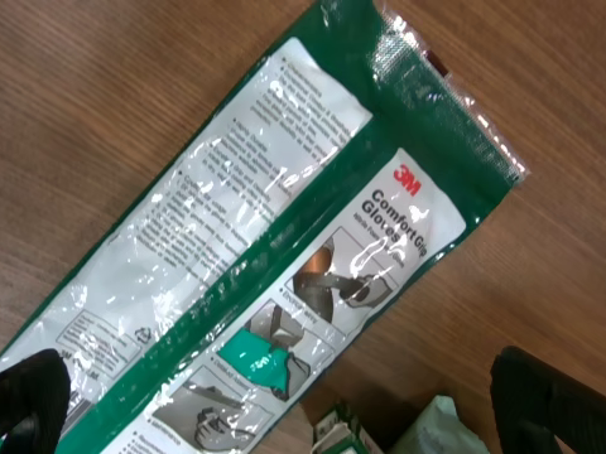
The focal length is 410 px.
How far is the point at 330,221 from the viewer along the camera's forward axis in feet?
0.636

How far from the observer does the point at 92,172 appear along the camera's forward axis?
18.7 centimetres

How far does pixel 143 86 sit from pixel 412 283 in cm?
16.8

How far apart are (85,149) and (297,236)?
106mm

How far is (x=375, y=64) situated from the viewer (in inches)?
7.74

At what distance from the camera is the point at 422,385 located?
0.813 ft

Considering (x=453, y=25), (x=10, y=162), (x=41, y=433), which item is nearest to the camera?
(x=41, y=433)

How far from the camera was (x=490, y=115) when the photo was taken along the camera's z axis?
0.220 metres

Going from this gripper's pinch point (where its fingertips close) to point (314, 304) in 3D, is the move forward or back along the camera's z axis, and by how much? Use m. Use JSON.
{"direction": "forward", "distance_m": 0.106}

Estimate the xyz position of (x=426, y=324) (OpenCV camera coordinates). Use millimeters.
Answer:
(71, 56, 239)

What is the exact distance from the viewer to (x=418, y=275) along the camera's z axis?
0.224 meters

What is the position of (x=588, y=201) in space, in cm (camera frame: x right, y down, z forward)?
(16.5, -1.5, 24.3)

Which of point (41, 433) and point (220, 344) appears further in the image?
point (220, 344)

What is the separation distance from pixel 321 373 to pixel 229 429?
5.5 centimetres

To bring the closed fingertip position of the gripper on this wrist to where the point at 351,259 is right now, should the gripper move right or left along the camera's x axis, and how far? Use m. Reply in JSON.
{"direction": "right", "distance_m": 0.029}

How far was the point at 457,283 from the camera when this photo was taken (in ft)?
0.779

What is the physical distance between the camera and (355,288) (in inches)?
8.04

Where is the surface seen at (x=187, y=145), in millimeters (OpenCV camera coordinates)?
(-52, -37, 183)

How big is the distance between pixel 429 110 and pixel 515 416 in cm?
15.5

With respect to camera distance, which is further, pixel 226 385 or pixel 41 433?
pixel 226 385

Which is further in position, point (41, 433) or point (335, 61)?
point (335, 61)

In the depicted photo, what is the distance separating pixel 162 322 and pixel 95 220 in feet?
0.193

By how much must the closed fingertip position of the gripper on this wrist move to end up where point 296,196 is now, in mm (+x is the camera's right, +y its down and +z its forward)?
(2, -48, 95)

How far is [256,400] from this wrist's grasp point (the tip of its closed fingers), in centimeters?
12.7

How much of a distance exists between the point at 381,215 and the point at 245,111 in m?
0.080

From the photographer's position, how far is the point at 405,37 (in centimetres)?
20.0

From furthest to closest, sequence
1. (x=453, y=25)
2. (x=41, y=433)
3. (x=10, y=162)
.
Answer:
(x=453, y=25) > (x=10, y=162) > (x=41, y=433)
